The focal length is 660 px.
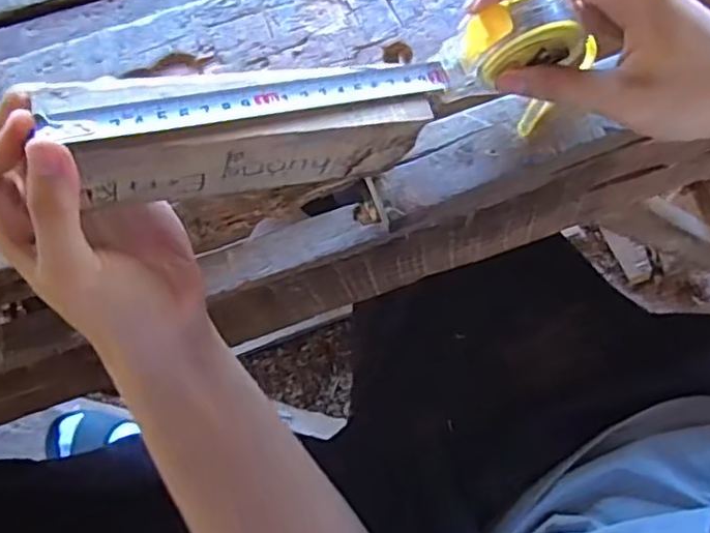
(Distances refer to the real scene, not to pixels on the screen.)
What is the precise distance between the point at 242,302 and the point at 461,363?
18.4 centimetres

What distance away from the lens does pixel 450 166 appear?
384 mm

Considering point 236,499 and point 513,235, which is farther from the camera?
point 513,235

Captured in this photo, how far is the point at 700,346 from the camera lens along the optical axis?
0.502m

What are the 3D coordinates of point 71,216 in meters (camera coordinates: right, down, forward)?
(-0.117, -0.021, 0.269)

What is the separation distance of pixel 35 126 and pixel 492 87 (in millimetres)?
222

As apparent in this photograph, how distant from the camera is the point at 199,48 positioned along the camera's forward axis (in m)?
0.427

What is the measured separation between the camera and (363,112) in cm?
32.1

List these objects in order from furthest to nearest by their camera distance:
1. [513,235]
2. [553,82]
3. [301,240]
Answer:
[513,235]
[301,240]
[553,82]

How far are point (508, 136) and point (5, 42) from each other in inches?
13.82

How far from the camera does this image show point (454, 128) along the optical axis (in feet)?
1.275

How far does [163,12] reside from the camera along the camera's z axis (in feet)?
1.445

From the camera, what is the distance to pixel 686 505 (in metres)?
0.412

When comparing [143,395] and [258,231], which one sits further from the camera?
[258,231]

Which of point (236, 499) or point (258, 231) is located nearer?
point (236, 499)

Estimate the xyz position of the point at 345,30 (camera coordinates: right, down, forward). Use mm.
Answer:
(-7, -159, 425)

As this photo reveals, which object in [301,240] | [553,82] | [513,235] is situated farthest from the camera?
[513,235]

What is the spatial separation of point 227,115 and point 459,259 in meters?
0.243

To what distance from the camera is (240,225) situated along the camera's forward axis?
0.405 m

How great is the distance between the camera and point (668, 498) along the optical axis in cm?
41.5

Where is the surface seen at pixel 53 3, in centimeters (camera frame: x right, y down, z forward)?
(-21.6, -18.9, 44.7)

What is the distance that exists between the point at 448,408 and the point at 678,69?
283mm
